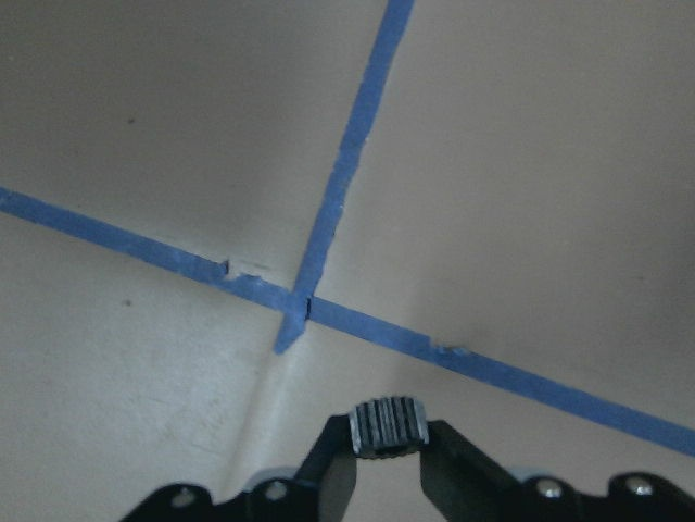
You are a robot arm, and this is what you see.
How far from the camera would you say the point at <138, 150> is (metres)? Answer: That's 0.214 metres.
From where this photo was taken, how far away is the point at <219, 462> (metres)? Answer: Looks like 0.217 metres.
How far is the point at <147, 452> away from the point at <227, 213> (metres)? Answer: Roughly 0.110 metres.
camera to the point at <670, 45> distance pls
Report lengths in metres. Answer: Roughly 0.190 metres from the viewpoint.
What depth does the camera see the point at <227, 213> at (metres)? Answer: 0.211 metres or so.
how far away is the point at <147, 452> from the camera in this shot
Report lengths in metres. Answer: Roughly 0.219 metres from the viewpoint.
